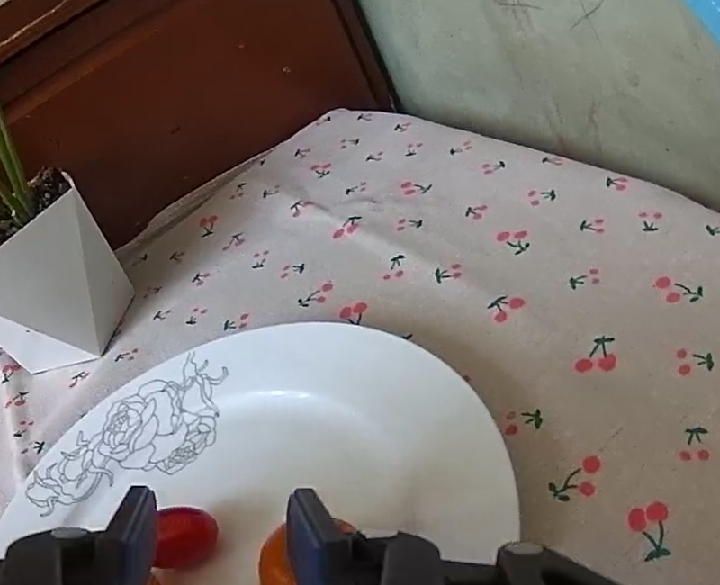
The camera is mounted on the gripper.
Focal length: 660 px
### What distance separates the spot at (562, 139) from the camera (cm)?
36.5 cm

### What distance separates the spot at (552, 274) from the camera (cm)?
25.5 cm

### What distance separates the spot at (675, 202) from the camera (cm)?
25.6 cm

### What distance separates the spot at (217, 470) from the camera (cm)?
23.6 cm

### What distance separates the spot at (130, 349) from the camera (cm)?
32.5 cm

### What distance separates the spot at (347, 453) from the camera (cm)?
22.1 cm

